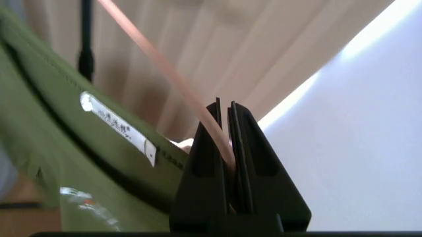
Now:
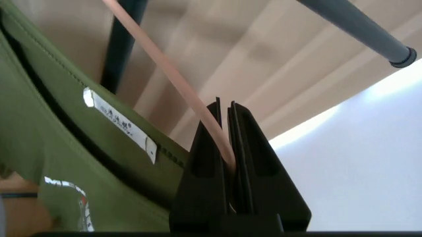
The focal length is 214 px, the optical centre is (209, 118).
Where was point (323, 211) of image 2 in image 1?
[314, 176]
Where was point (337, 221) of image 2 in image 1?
[328, 183]
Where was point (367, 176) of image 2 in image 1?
[349, 132]
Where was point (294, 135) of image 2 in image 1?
[283, 108]
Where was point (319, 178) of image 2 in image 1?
[308, 144]
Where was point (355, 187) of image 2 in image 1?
[340, 146]
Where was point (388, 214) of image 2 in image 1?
[371, 166]
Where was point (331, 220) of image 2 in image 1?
[322, 183]
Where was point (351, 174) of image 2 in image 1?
[336, 133]
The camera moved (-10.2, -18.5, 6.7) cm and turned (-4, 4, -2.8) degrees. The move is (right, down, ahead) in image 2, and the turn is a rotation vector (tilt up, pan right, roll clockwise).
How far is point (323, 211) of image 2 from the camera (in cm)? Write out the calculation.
In image 1: (314, 176)
Lens distortion: small
Without the rotation = (314, 176) rotated by (4, -4, 2.8) degrees = (292, 163)
Parallax in y = 163 - 211 = -48 px
Pixels from centre = 163 - 118 = 45 px
Depth = (focal length × move down - pixels from centre × move ahead) / parallax = (214 × (-18.5) - 45 × 6.7) / (-48) = (-3959 - 301.5) / (-48) = -4260.5 / (-48) = 88.8 cm
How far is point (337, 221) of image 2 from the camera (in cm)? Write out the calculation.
In image 1: (328, 183)
Lens distortion: small
Without the rotation = (328, 183) rotated by (4, -4, 2.8) degrees = (304, 170)
Parallax in y = 170 - 221 = -51 px
Pixels from centre = 170 - 118 = 52 px
Depth = (focal length × move down - pixels from centre × move ahead) / parallax = (214 × (-18.5) - 52 × 6.7) / (-51) = (-3959 - 348.4) / (-51) = -4307.4 / (-51) = 84.5 cm
